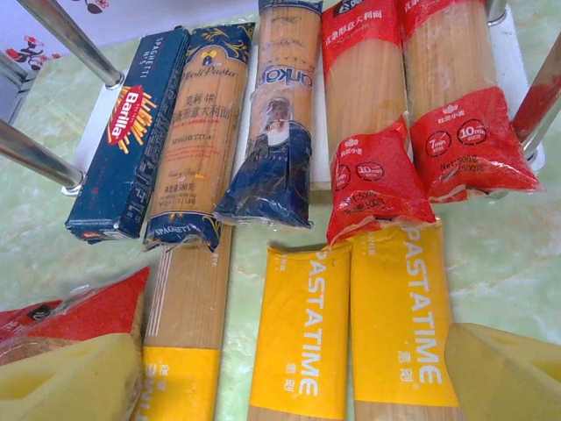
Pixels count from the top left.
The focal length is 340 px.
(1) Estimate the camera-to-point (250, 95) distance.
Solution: 38.3cm
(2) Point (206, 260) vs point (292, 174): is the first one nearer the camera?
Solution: no
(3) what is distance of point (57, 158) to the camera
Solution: 38.1cm
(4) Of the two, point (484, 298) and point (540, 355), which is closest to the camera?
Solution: point (540, 355)
